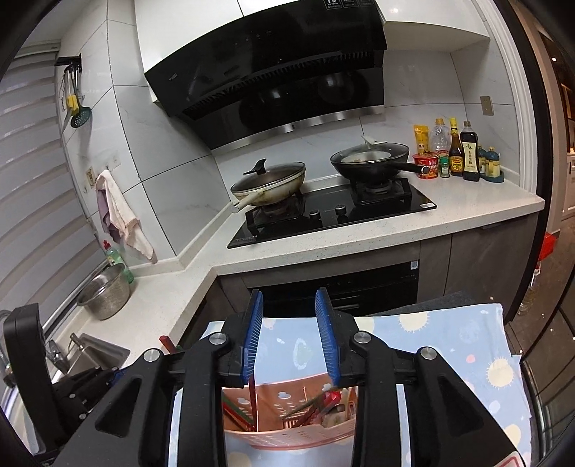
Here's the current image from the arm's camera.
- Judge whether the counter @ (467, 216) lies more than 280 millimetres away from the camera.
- yes
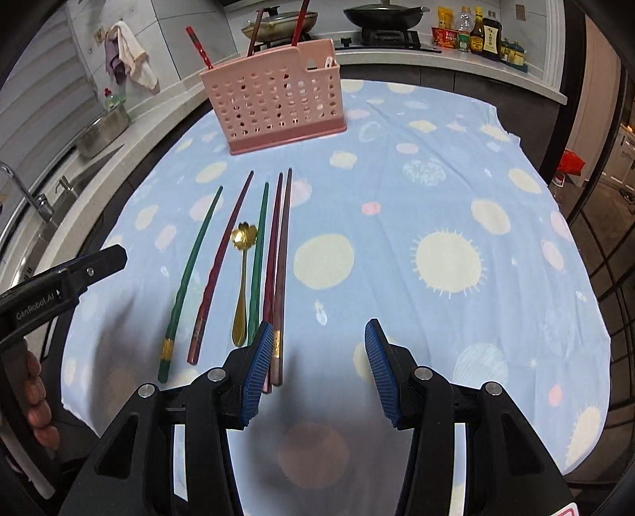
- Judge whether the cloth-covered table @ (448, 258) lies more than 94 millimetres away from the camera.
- yes
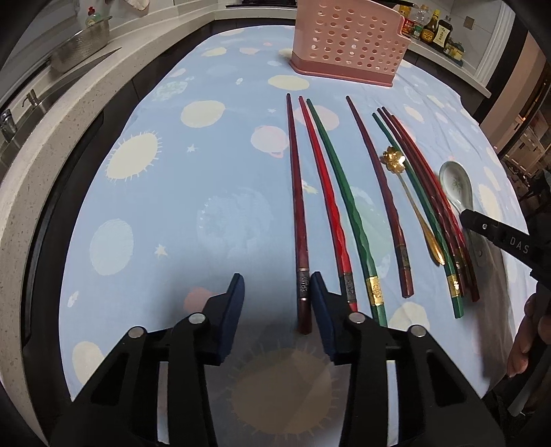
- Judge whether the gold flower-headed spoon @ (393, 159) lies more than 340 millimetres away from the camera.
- no
